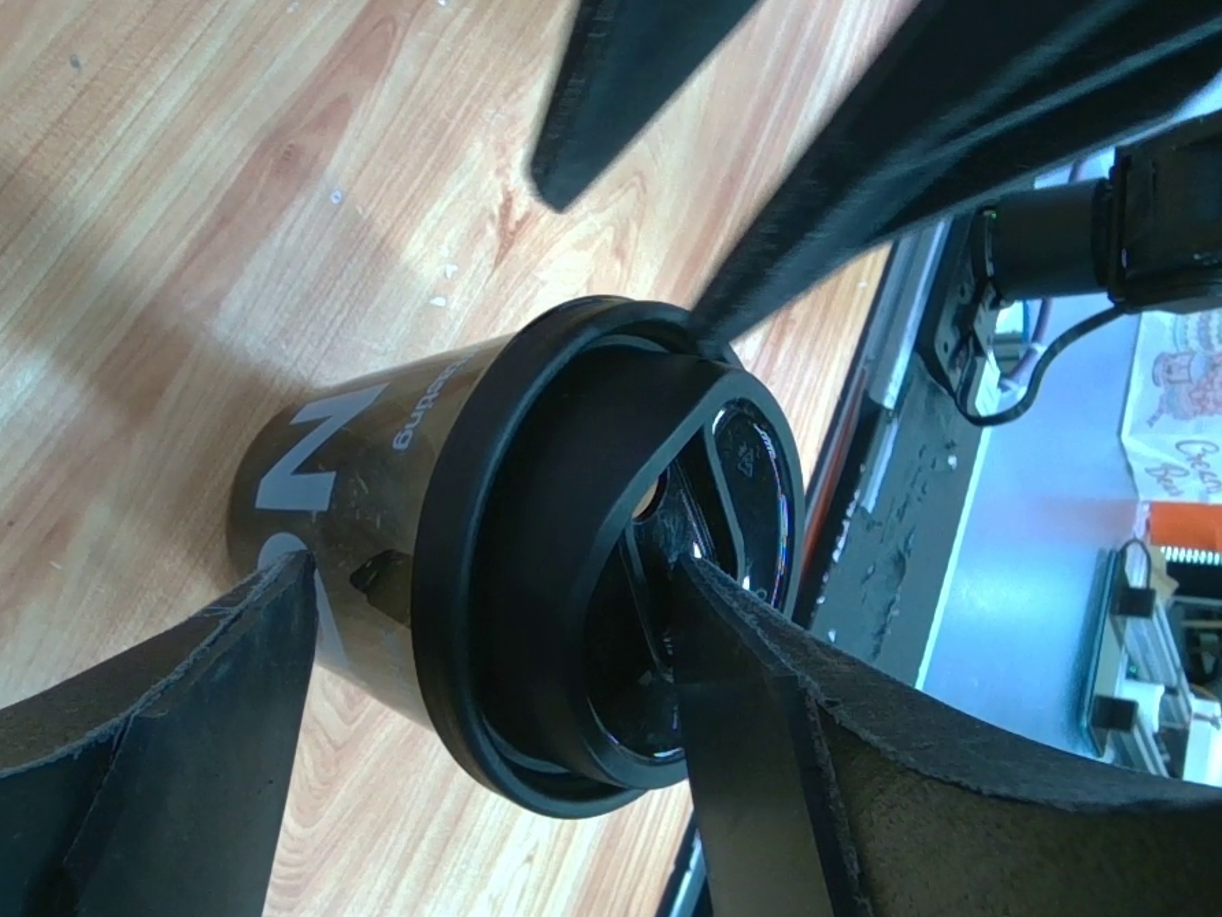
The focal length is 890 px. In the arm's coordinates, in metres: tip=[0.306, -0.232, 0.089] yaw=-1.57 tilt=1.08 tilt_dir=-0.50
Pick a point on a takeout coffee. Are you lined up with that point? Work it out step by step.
Takeout coffee: at (356, 453)
Where the gripper would land if lowered vertically: (490, 583)
Error right in the picture ≈ -0.012 m
Error up in the picture ≈ 0.022 m
Picture right, in the arm's axes = (cos(yaw), sin(yaw)) = (cos(-1.57), sin(-1.57)) = (0.001, -1.000)
Picture up, in the arm's axes = (-sin(yaw), cos(yaw)) = (1.000, 0.001)
Move = error right × picture right + error up × picture up = -0.012 × (0.001, -1.000) + 0.022 × (1.000, 0.001) = (0.022, 0.012) m
New position = tip + move = (0.306, -0.232) + (0.022, 0.012) = (0.328, -0.220) m
Distance to move = √(0.022² + 0.012²) = 0.025 m
Lined up (within 0.02 m)? 0.025 ≥ 0.02, so no
